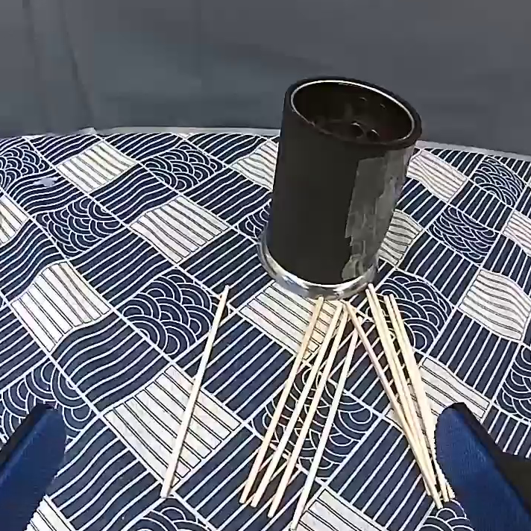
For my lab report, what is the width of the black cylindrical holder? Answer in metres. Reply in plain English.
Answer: I'd say 0.100 metres.
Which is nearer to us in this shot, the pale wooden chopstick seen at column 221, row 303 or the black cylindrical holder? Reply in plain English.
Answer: The black cylindrical holder, it seems.
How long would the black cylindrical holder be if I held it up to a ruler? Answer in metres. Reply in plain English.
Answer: I make the black cylindrical holder about 0.193 metres.
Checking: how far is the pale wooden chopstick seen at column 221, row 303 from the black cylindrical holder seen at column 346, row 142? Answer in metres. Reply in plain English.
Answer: That's roughly 0.176 metres.
